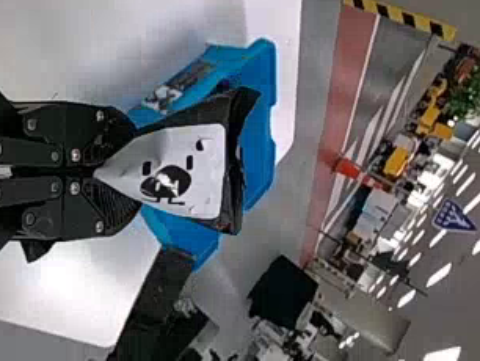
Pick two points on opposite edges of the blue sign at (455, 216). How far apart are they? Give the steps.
True size ~ 34.3 cm
Edge pixels: (453, 231), (458, 206)
Size in pixels = sqrt((458 - 453)**2 + (231 - 206)**2) = 25 px
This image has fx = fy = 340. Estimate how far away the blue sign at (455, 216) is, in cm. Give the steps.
Depth = focal length * true size / size in pixels = 340 * 34.3 / 25 = 466.5 cm
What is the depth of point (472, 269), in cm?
516.0
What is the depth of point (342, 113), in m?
3.988
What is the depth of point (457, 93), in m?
9.248
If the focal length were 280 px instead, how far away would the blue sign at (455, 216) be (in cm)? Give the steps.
Depth = focal length * true size / size in pixels = 280 * 34.3 / 25 = 384.2 cm
